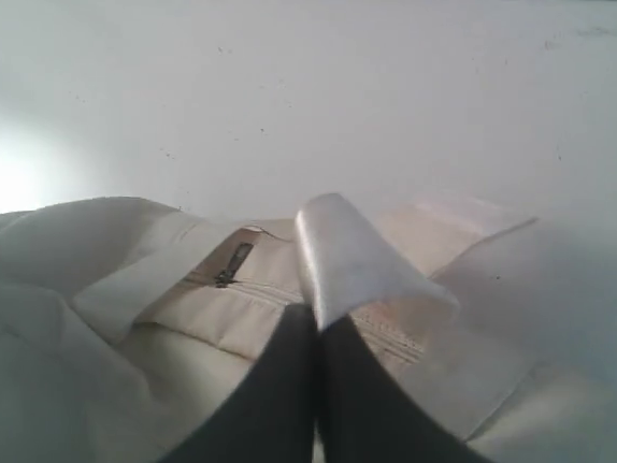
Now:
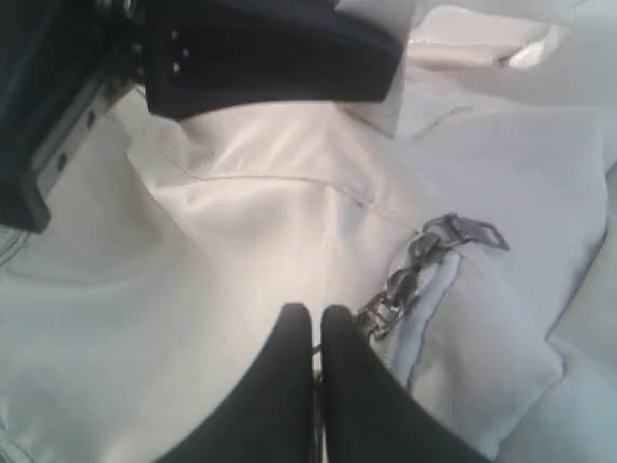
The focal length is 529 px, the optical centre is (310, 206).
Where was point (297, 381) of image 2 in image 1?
on the gripper
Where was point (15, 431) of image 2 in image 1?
out of view
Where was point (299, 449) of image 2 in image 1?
on the gripper
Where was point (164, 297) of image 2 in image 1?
out of view
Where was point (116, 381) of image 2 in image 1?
out of view
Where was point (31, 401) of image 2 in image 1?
out of view
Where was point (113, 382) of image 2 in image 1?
out of view
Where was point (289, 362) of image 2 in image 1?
on the gripper
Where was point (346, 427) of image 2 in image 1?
on the gripper
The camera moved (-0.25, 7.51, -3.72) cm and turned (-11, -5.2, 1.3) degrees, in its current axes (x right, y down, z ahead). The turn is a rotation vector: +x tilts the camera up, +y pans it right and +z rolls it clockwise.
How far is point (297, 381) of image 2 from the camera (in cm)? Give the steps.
Match in image 1: it moves with the camera, so can't triangulate
Estimated depth ~ 8.6 cm
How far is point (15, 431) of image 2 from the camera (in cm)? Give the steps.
Match in image 1: out of view, so can't triangulate
Estimated depth ~ 31.8 cm
